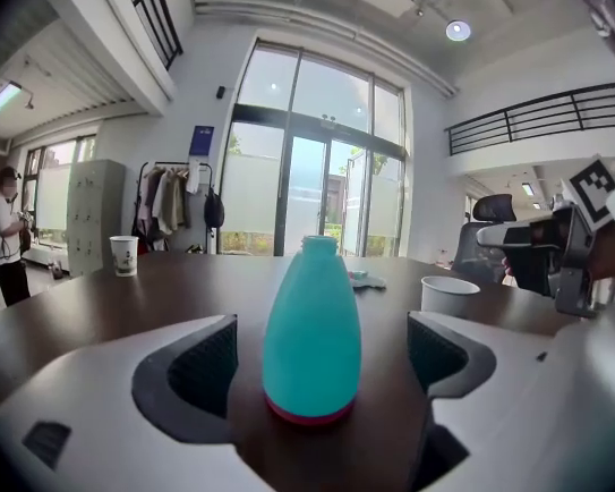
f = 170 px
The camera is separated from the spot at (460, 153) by 259.2 centimeters.
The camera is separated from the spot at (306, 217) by 282.1 centimeters.
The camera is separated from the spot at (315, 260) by 10.9 centimeters.
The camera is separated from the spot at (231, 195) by 248.7 centimeters.
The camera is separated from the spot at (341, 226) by 325.1 centimeters.
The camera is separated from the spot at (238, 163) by 242.0 centimeters.
